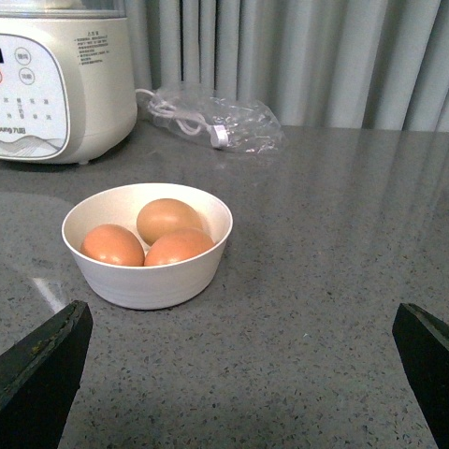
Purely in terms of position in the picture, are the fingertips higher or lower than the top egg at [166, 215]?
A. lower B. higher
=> A
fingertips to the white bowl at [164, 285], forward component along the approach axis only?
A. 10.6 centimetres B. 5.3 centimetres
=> A
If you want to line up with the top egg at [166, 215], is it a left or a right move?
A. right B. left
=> B
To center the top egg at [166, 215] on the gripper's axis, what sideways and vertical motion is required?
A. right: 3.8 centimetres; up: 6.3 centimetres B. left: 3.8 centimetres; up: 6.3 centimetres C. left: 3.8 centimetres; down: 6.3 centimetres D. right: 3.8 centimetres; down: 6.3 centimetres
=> C
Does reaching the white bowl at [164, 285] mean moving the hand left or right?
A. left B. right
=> A
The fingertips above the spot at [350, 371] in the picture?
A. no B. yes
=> B
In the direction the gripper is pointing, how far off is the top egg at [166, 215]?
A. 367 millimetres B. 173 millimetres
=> B
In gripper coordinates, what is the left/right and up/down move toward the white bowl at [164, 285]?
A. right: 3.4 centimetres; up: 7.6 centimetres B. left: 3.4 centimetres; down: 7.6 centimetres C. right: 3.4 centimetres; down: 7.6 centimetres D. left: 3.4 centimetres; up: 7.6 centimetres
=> B
